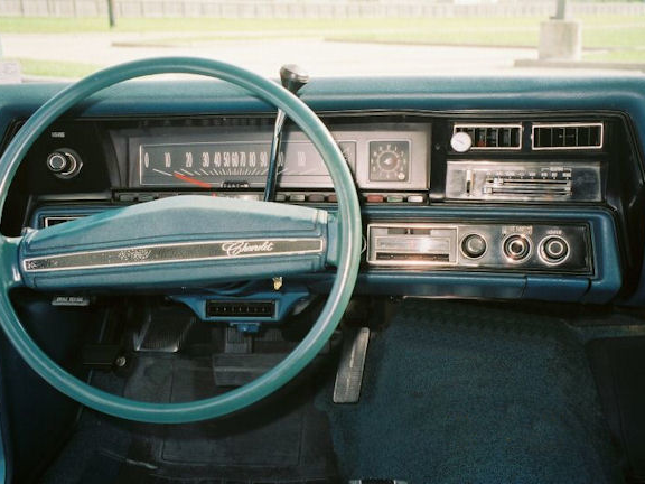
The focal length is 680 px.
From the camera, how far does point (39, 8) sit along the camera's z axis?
1467 centimetres

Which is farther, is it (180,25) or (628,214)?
(180,25)

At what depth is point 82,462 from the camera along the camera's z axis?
2.23 metres

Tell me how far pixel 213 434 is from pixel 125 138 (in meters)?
1.06

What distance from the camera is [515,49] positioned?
1199 cm

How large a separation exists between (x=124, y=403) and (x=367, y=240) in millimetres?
828

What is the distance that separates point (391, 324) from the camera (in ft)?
8.16

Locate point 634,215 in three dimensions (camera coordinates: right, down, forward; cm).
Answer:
(80, -7, 172)

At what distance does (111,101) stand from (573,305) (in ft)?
5.12

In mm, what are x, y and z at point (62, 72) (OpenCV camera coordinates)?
(-1981, -1292, 5182)

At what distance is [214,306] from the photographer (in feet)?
6.16

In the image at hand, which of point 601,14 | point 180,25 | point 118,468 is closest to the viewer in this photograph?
point 118,468

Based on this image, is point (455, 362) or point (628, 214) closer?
point (628, 214)

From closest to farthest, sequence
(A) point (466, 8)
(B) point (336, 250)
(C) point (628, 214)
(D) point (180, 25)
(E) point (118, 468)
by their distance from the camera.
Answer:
(B) point (336, 250), (C) point (628, 214), (E) point (118, 468), (D) point (180, 25), (A) point (466, 8)

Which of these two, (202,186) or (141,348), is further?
(141,348)

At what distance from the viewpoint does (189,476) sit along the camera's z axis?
2.22 meters

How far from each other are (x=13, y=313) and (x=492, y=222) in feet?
3.83

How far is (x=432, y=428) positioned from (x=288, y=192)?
0.92 m

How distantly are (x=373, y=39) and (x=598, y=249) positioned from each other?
13171mm

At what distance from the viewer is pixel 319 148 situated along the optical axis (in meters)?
1.19

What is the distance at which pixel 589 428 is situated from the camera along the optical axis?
6.96ft

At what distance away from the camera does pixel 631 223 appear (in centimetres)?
175

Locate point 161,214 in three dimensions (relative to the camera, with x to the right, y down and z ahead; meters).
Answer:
(-0.31, -0.05, 1.30)
